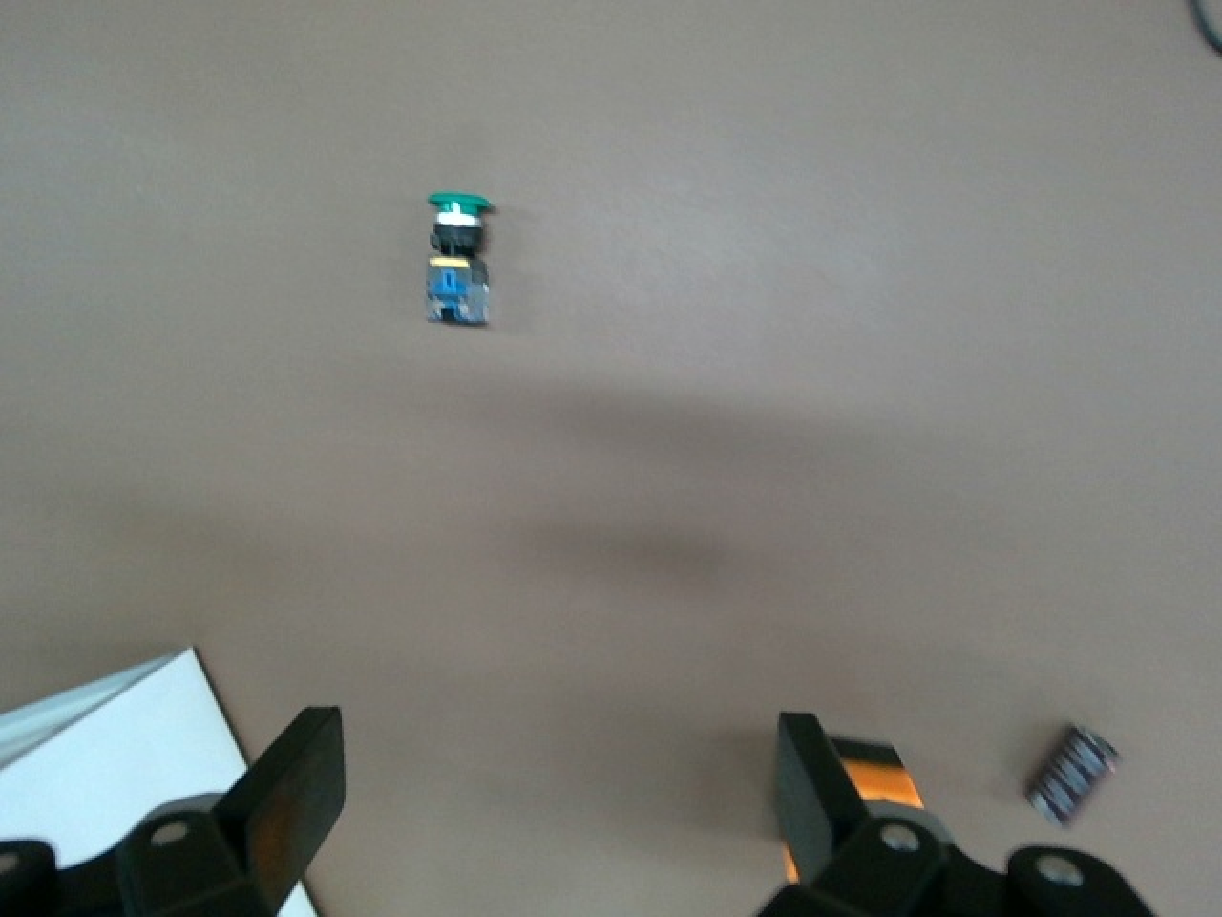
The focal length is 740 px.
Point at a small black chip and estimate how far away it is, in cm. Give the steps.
Location: (1070, 770)
Edge pixels: (1037, 811), (1100, 736)
Size in the image = sqrt((1100 - 1037)**2 + (811 - 736)**2) = 98 px
Real size ~ 6.6 cm
Depth = focal length * real size / size in the image = 740 * 6.6 / 98 = 49.8 cm
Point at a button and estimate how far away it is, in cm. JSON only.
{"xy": [455, 258], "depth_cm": 45.6}
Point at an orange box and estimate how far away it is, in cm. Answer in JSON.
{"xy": [883, 780], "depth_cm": 48.3}
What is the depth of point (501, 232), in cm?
48.2
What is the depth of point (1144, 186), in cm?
44.0
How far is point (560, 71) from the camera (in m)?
0.46
